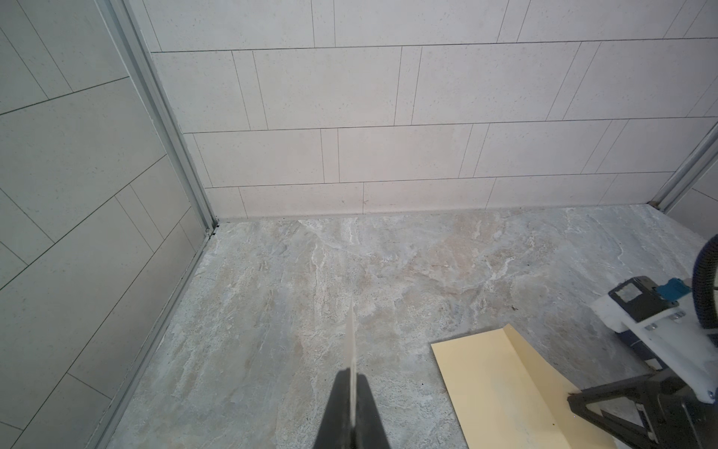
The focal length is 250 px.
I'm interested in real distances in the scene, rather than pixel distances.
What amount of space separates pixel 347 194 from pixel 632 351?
1.855 ft

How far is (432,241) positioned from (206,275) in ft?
1.575

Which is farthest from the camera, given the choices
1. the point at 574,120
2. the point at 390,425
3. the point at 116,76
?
the point at 574,120

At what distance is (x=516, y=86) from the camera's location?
0.508 meters

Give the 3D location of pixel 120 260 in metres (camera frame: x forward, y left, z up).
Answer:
(0.413, 0.373, -0.033)

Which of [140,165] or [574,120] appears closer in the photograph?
[140,165]

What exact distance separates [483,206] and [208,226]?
0.730m

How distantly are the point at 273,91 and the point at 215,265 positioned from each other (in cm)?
34.9

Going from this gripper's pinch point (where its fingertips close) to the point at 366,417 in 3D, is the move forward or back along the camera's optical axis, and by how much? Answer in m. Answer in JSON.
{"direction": "back", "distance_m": 0.025}

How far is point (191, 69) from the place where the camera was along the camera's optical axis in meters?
0.468

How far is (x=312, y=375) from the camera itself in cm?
36.0

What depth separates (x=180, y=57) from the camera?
1.498 ft

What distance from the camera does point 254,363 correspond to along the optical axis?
37.4 cm

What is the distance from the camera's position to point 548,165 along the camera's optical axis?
2.016ft

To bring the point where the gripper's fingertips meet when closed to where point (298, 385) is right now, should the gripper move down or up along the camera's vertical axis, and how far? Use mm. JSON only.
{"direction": "down", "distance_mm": 141}

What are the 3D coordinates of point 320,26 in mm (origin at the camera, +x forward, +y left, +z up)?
(438, 46, 347)

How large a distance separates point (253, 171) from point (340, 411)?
59.6 cm

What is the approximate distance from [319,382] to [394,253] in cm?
27.9

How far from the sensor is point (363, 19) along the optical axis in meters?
0.434

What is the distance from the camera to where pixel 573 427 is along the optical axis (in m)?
0.298

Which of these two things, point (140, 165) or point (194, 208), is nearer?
point (140, 165)

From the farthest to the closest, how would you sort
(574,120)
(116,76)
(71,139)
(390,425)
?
(574,120), (116,76), (71,139), (390,425)

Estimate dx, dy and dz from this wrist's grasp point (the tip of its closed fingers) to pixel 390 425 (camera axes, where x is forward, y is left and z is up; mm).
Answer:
(221, -57, -169)

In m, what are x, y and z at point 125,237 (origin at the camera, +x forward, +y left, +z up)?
(0.425, 0.375, 0.004)

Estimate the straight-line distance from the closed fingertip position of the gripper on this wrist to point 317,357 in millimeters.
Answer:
309

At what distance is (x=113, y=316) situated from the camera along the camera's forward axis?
39.6 cm
